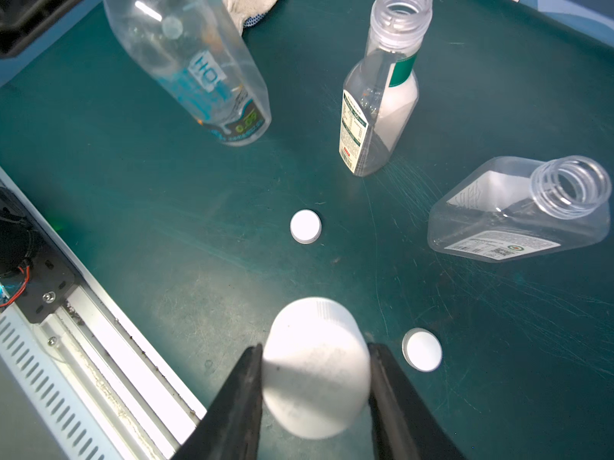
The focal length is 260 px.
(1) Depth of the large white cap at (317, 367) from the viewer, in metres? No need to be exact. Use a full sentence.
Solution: The large white cap at (317, 367) appears at a camera distance of 0.08 m.
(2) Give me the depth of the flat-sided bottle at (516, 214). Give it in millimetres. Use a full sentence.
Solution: The camera is separated from the flat-sided bottle at (516, 214) by 199 mm.
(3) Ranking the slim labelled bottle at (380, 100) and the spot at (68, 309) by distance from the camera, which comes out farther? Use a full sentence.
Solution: Ranking the slim labelled bottle at (380, 100) and the spot at (68, 309) by depth, the farther comes out as the spot at (68, 309).
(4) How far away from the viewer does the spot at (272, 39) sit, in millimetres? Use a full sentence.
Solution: From where the picture was taken, the spot at (272, 39) is about 418 mm away.
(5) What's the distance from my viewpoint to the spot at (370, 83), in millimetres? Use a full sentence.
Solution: Relative to the camera, the spot at (370, 83) sits at a depth of 225 mm.
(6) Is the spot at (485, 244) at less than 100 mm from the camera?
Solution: No.
